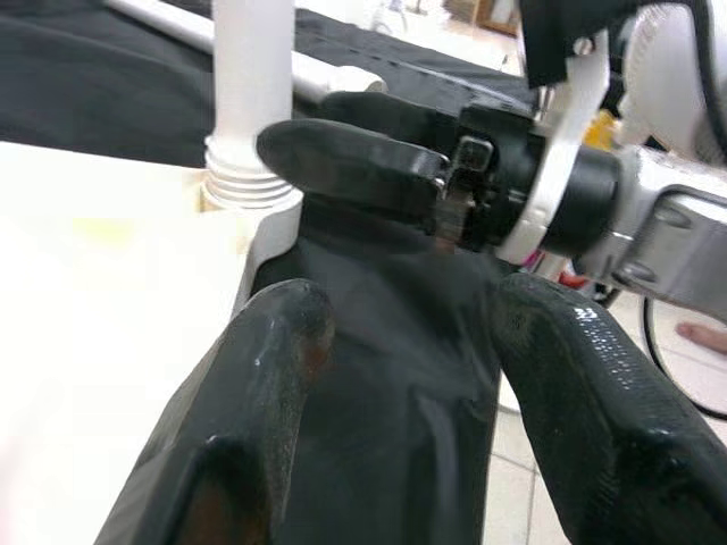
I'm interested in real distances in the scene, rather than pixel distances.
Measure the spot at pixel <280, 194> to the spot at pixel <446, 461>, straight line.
The estimated distance from the spot at pixel <446, 461> to the spot at pixel <280, 194> is 14.4 cm.

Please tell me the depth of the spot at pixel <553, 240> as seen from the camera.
Along the camera's viewing axis, the spot at pixel <553, 240> is 17.1 cm out.

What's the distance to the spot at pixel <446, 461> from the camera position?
The spot at pixel <446, 461> lies at roughly 18.2 cm from the camera.

